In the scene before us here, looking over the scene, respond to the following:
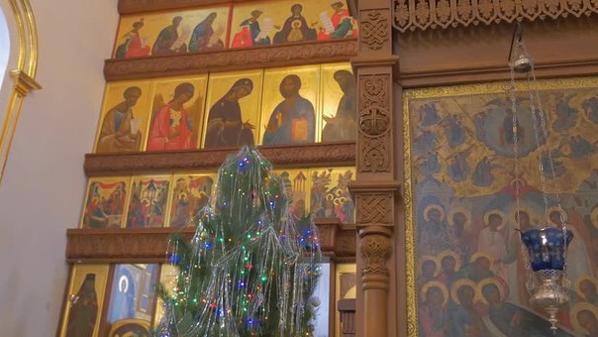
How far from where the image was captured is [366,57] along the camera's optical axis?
372cm

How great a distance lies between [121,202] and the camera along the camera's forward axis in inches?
389

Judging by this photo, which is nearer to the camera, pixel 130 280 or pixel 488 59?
pixel 488 59

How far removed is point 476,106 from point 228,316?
10.4 feet

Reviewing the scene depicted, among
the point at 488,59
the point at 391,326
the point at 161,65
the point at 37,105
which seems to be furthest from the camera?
the point at 161,65

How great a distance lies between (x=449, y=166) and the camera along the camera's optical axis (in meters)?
3.58

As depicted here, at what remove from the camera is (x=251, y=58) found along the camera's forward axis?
10.4 m

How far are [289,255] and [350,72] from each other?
4898mm

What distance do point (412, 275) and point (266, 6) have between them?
347 inches

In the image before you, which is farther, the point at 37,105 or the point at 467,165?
the point at 37,105

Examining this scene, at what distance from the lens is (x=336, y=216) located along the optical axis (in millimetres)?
8888

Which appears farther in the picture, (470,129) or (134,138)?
(134,138)

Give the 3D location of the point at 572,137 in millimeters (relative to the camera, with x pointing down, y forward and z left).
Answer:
(-191, 3503, -1679)

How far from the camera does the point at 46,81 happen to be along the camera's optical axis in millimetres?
9419

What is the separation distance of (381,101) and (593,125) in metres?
1.30

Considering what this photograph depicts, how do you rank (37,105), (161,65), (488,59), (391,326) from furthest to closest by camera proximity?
(161,65)
(37,105)
(488,59)
(391,326)

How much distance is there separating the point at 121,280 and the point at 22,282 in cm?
145

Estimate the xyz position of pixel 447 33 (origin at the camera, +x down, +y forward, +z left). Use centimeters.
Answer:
(-91, 386, -100)

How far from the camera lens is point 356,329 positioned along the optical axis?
10.3 feet

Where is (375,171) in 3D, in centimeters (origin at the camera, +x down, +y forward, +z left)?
(2, 343, -46)

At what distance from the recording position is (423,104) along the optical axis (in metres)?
3.76

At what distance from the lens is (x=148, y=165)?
393 inches

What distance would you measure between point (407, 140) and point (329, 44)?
6821mm
